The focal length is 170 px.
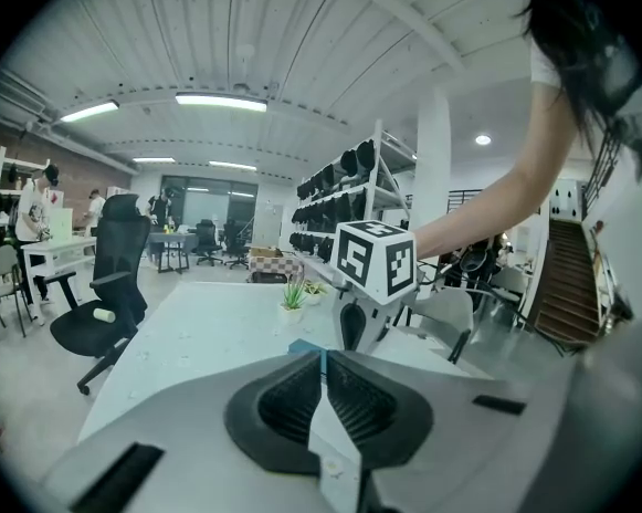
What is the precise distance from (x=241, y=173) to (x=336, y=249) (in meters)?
5.314

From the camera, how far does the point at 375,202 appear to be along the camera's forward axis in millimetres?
1707

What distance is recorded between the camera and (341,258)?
0.199 meters

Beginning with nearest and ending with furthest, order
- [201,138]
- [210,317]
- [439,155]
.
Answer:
[210,317] < [439,155] < [201,138]

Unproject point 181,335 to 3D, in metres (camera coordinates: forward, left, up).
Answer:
(0.260, 0.285, -0.157)

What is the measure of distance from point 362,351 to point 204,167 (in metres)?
5.723

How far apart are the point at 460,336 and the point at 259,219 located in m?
5.177

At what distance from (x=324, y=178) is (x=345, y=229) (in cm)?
189.3

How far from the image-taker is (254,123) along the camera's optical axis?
8.196 feet

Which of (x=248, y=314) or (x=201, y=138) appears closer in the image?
(x=248, y=314)

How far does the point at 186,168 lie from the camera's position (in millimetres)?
3749

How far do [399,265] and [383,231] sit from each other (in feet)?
0.132

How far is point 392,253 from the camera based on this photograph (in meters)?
0.156

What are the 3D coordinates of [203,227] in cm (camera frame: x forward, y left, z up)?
(359.3, 286.5, 75.2)

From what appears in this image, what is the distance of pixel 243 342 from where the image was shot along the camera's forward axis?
0.295 metres

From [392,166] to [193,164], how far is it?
17.162 feet

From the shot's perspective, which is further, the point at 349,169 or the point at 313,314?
the point at 349,169

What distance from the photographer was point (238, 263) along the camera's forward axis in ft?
12.427

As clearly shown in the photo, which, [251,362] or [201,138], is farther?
[201,138]

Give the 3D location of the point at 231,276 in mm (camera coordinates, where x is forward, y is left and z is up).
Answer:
(2949, 1713, -377)

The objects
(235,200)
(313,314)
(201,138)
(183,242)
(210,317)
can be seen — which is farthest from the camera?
(235,200)

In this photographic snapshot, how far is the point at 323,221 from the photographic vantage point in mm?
1996

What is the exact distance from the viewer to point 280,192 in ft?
16.110
